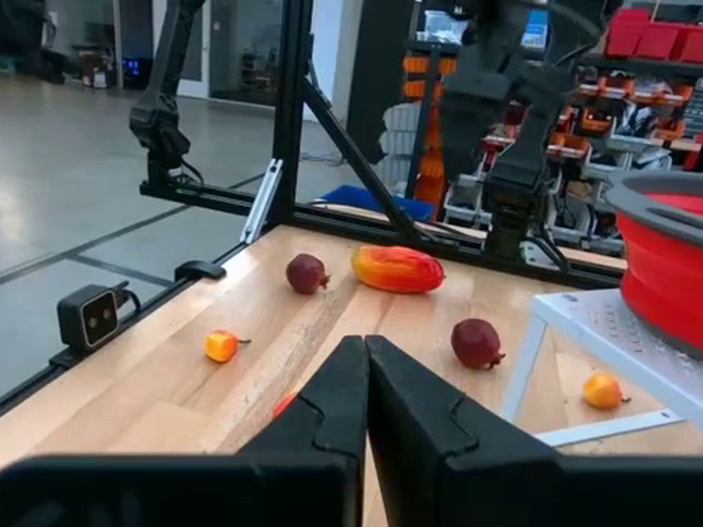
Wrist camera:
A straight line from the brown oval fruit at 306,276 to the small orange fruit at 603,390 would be 32.8 centimeters long.
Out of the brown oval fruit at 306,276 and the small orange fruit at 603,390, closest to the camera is the small orange fruit.
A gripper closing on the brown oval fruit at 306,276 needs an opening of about 4.6 centimeters.
